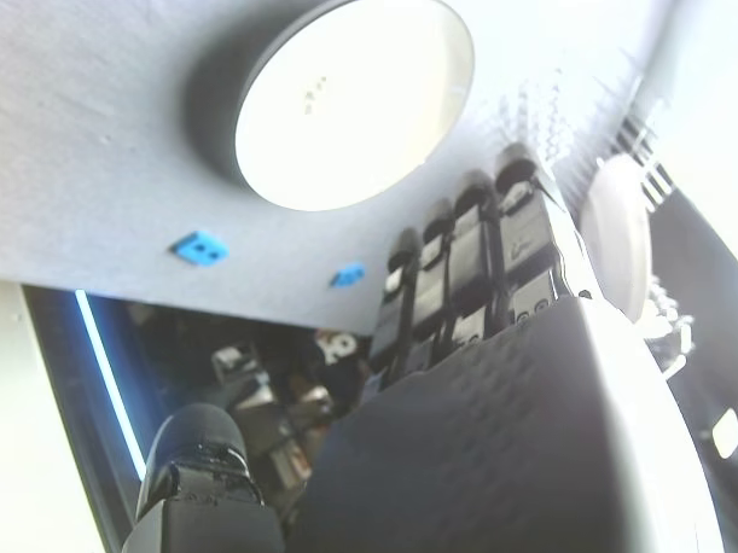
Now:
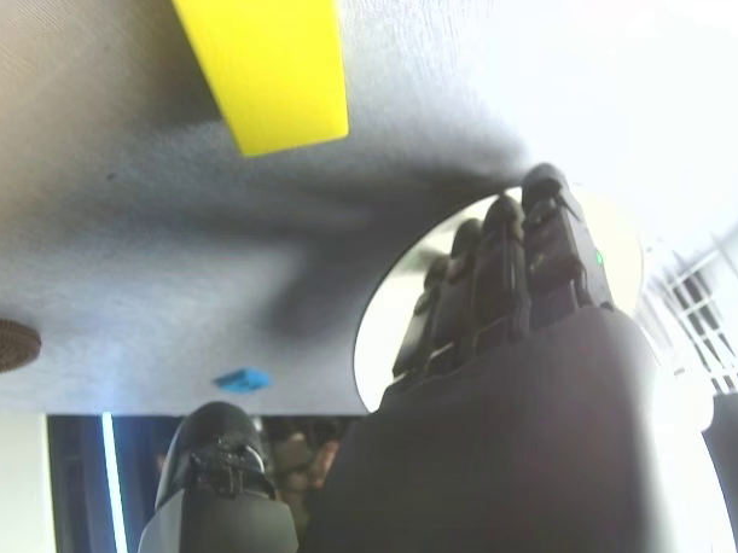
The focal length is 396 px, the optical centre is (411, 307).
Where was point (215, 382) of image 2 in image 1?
[170, 249]
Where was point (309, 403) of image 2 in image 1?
[285, 302]
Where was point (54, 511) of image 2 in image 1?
[67, 429]
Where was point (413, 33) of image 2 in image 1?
out of view
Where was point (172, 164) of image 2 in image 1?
out of view
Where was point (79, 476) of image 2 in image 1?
[83, 399]
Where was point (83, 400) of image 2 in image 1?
[50, 264]
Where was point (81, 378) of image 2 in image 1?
[39, 226]
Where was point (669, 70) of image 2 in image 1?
out of view
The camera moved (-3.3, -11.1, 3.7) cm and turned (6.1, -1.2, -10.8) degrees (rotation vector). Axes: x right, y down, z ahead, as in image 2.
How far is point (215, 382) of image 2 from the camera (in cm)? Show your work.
Same point in image 1: (170, 249)
Lens distortion: small
With the camera's turn undone = (170, 249) rotated by (-6.1, 1.2, 10.8) degrees = (196, 250)
Disparity in y = 250 - 382 = -132 px
Pixels from centre = 250 - 307 = -57 px
Depth = (focal length * move down - pixels from centre * move ahead) / disparity = (396 * (-11.1) - (-57) * 3.7) / (-132) = (-4395.6 - (-210.9)) / (-132) = -4184.7 / (-132) = 31.7 cm
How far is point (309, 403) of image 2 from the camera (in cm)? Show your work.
Same point in image 1: (285, 302)
Lens distortion: small
With the camera's turn undone = (285, 302) rotated by (-6.1, 1.2, 10.8) degrees = (293, 321)
Disparity in y = 321 - 403 = -82 px
Pixels from centre = 321 - 307 = 14 px
Depth = (focal length * move down - pixels from centre * move ahead) / disparity = (396 * (-11.1) - 14 * 3.7) / (-82) = (-4395.6 - 51.8) / (-82) = -4447.4 / (-82) = 54.2 cm
